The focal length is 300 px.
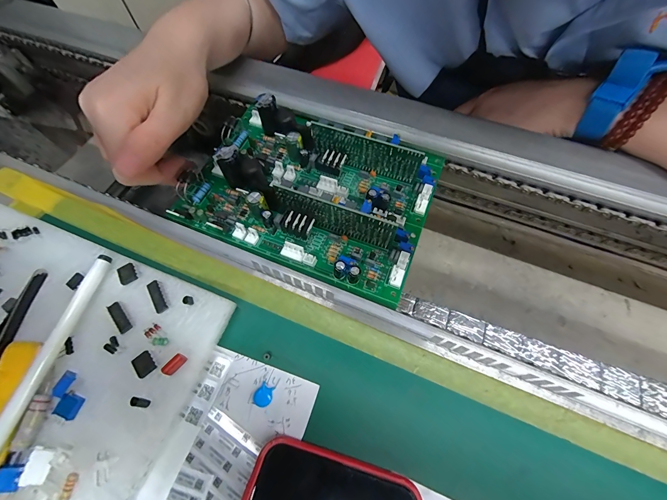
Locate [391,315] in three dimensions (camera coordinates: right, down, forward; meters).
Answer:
(0.035, 0.040, 0.183)

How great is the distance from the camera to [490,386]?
0.155 m

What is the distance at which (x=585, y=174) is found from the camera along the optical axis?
22.5 cm

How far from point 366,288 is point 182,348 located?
0.112m

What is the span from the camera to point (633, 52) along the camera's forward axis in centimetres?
19.5

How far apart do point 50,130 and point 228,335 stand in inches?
19.63

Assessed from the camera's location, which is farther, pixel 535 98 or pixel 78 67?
pixel 78 67

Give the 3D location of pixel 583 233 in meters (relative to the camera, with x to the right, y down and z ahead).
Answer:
(0.208, -0.014, 0.250)

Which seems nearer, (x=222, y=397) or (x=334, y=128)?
(x=222, y=397)

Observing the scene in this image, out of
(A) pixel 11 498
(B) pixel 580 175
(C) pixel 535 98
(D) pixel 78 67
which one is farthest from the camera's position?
(D) pixel 78 67

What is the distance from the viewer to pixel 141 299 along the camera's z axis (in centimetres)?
17.4

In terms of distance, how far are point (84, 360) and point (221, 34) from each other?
244 mm

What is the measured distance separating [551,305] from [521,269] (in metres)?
0.043

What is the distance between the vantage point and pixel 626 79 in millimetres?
205

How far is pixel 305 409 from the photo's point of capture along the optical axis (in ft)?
0.522

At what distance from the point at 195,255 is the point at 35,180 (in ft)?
0.489

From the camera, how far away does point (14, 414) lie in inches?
5.63

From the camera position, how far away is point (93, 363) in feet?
0.530

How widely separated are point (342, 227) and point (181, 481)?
16.2 centimetres

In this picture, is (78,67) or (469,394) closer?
(469,394)

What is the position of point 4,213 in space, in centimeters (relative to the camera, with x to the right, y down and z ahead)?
(-21.7, -2.4, 19.9)

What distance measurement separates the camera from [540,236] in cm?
32.9

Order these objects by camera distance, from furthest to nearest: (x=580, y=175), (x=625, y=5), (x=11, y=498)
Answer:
(x=580, y=175), (x=625, y=5), (x=11, y=498)
